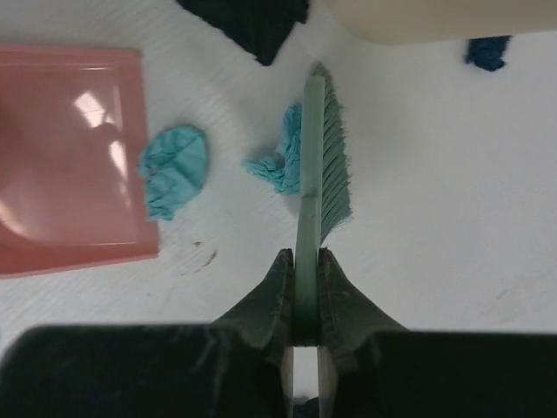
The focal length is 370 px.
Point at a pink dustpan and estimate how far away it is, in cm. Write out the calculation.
Position in the image: (44, 137)
Endpoints: (49, 47), (49, 271)
Apparent size = 271 - 47 = 224 px
Actual size ≈ 15.9 cm
Depth = focal length × actual size / apparent size = 370 × 15.9 / 224 = 26.3 cm
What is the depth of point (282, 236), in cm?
29.7
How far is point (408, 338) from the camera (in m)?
0.033
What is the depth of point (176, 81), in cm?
25.1
